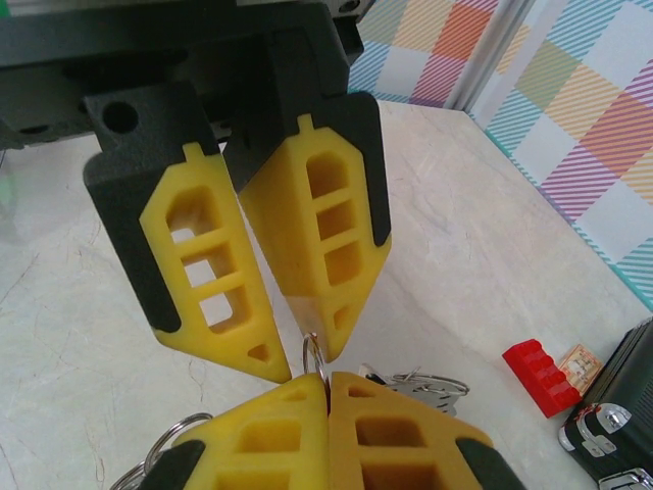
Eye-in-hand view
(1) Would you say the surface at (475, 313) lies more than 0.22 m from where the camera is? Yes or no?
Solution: Yes
